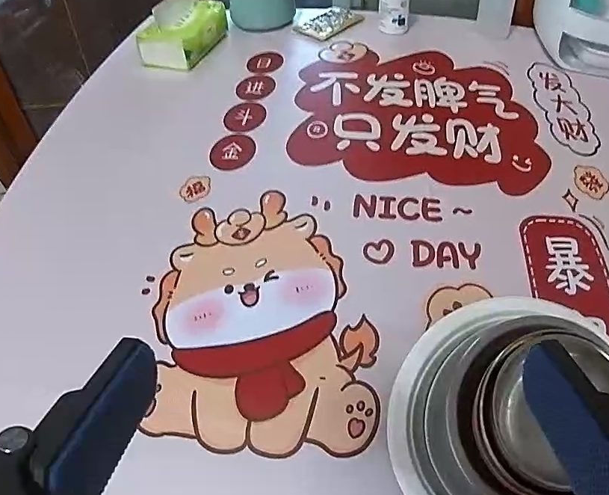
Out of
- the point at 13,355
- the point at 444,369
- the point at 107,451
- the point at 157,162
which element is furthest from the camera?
the point at 157,162

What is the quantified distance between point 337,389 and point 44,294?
31.9 centimetres

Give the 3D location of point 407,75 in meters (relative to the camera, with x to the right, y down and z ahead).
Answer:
(0.147, -0.247, 0.619)

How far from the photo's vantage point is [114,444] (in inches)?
3.52

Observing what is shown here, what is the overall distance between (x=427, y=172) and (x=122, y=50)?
0.588 meters

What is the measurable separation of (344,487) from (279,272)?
206 mm

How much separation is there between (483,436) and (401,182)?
0.306 metres

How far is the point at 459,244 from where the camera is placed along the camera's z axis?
0.441 metres

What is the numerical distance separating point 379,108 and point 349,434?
0.406 m

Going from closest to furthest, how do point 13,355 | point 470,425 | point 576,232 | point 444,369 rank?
point 470,425 < point 444,369 < point 13,355 < point 576,232

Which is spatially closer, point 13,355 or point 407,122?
point 13,355

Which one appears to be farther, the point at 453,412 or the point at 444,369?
the point at 444,369

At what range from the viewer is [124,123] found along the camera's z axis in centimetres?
59.3

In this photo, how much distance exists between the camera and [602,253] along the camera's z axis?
41.8cm

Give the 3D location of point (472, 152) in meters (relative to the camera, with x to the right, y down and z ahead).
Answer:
(0.201, -0.112, 0.517)

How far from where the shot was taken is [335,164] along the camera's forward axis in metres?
0.517

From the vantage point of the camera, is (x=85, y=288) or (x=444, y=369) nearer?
(x=444, y=369)

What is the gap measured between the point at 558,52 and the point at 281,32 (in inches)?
18.22

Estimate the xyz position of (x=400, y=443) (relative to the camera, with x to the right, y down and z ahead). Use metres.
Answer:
(0.070, 0.147, 0.316)

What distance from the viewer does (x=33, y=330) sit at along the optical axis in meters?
0.408

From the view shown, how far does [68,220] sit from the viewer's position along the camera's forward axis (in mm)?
493

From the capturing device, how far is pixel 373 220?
46.5cm

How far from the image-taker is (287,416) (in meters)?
0.354
